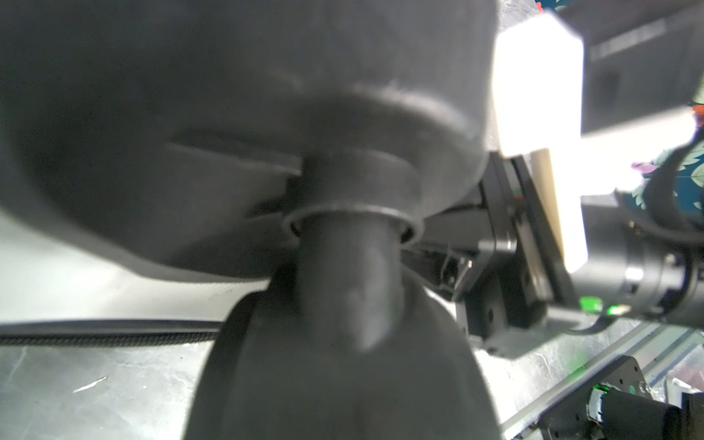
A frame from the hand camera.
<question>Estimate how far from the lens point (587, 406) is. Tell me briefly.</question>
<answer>295 millimetres from the camera.</answer>
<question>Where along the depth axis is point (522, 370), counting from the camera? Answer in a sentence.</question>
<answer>I'd say 295 millimetres.</answer>
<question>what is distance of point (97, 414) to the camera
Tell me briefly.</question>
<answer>Maybe 173 millimetres.</answer>
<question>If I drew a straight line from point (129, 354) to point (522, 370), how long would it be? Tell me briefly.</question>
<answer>Looks like 401 millimetres.</answer>
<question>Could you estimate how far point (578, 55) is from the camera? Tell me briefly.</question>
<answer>Approximately 65 millimetres.</answer>
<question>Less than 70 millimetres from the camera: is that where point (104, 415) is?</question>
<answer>Nope.</answer>
